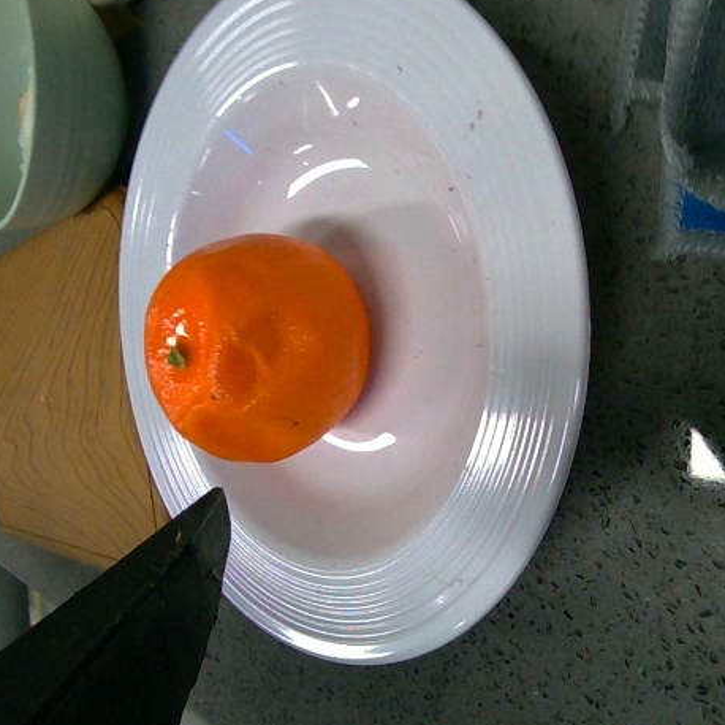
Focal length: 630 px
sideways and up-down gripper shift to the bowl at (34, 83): left by 0.18 m and up by 0.04 m
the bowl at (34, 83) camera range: 0.27 m
